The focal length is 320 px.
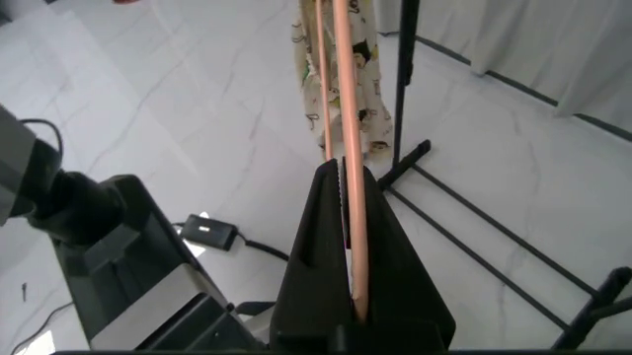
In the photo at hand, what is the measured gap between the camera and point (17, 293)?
1.275 m

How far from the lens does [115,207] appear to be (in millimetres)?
459

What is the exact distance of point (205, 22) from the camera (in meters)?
2.152

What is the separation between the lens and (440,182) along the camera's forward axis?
1213 millimetres

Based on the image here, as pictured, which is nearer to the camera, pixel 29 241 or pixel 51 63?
pixel 29 241

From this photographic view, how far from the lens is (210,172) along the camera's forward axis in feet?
4.689

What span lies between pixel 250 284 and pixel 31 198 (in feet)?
2.779

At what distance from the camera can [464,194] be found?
3.856 feet

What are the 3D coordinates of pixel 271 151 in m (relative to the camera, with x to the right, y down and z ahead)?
(-0.190, -0.122, 1.441)

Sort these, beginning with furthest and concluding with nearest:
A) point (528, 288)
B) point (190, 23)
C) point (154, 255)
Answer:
point (190, 23) → point (528, 288) → point (154, 255)

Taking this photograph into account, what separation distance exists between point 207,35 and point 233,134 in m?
0.938

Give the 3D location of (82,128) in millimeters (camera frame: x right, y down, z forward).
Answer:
(-1273, -276, 1745)

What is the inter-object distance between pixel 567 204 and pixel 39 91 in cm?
289.4

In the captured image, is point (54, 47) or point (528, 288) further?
point (54, 47)

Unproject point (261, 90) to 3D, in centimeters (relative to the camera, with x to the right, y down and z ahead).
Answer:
(-27.3, -46.4, 167.7)

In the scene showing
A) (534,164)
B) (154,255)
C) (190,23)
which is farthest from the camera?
(190,23)

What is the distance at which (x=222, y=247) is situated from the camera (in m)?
1.175

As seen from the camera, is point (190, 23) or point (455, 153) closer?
point (455, 153)

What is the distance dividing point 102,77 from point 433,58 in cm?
197.6

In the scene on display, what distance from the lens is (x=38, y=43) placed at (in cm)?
241.1

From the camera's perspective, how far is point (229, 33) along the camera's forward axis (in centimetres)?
203.0

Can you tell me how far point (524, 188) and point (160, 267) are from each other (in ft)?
3.985

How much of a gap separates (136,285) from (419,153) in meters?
1.110
